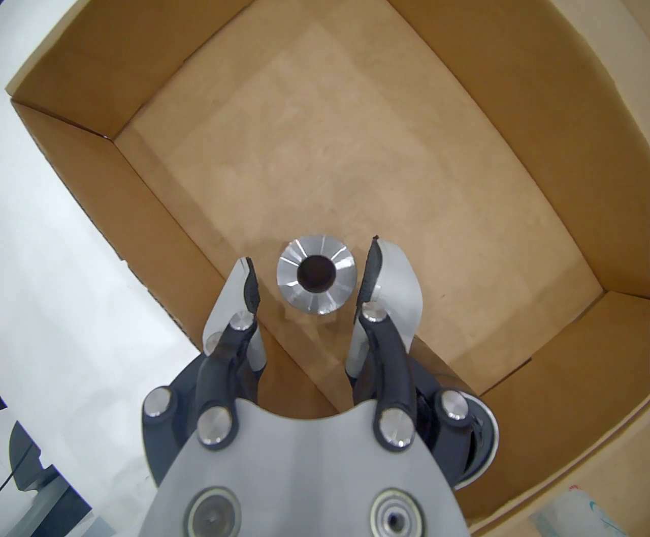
**In terms of depth, which comes first from the camera: the point at 231,346 or the cardboard carton seen at 330,127?**
point at 231,346

**Which sits further from the lens, the point at 358,169 or the point at 252,349?**
point at 358,169

**Which lies at a shorter distance from the camera: the point at 407,275 or the point at 131,94?**
point at 407,275

**What's the as-the-crow-flies distance from the point at 358,169 to the cardboard carton seen at 330,127 (centimeters)?**
3.2

